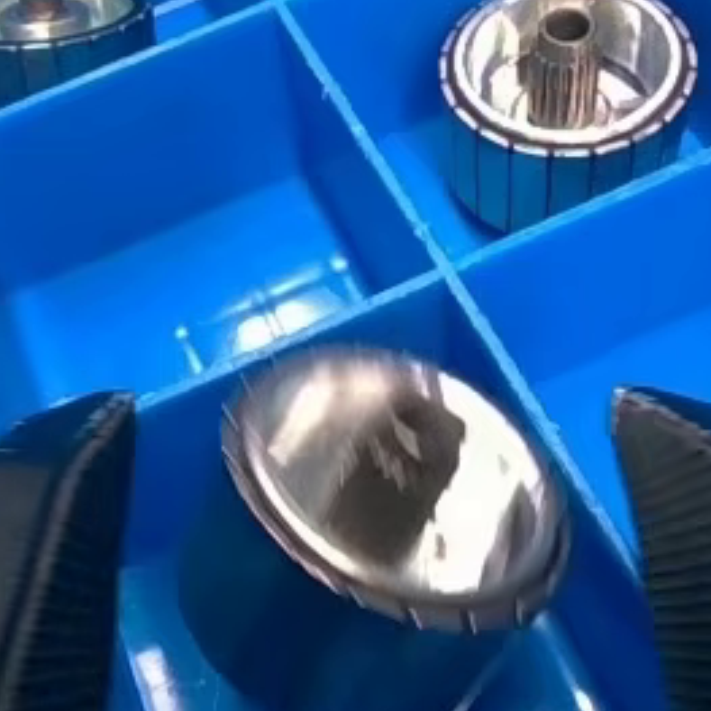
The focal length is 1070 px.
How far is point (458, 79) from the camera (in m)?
0.151
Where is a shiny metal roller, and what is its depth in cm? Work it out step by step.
Position in the image: (382, 533)
Edge pixels: (241, 692), (475, 391)
Span in pixels = √((475 - 241)² + (692 - 391)²) = 381 px
True span ≈ 3.9 cm
Distance = focal length × true span / span in pixels = 1070 × 3.9 / 381 = 11.0 cm
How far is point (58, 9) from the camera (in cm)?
17.0
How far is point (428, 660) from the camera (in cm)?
10.0
